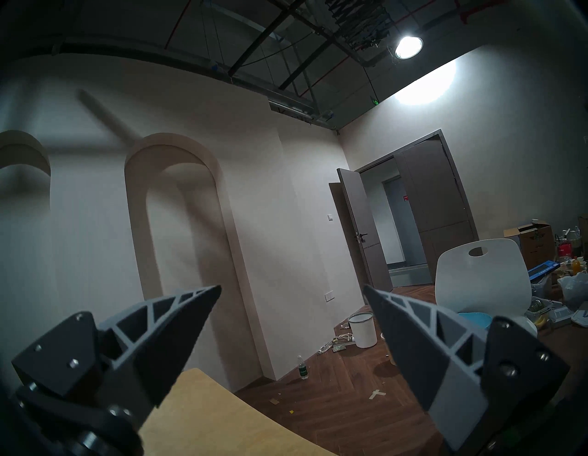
**Question:** At what distance from the camera does the spot at pixel (211,38) appear? In meters, please. Round it.
**Answer:** 3.4 m

**Question:** please estimate depth for the spot at pixel (78,301)
In meters, please. Round it.
**Answer:** 1.1 m

**Question:** what is distance between the spot at pixel (322,59) and the spot at pixel (418,253)
In meters, please. Round it.
**Answer:** 4.8 m

